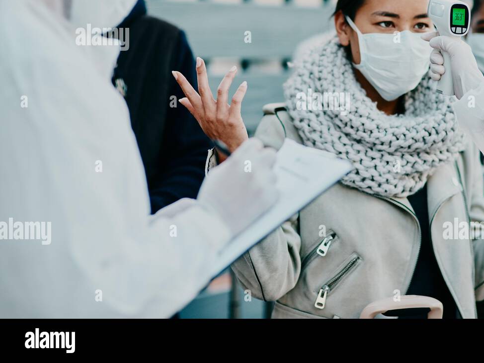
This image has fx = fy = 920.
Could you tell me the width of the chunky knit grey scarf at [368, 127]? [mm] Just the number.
283
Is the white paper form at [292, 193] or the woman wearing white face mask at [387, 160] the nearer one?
white paper form
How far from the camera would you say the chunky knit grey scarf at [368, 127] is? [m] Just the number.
1.413
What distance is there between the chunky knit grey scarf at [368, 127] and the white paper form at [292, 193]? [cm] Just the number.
31.8
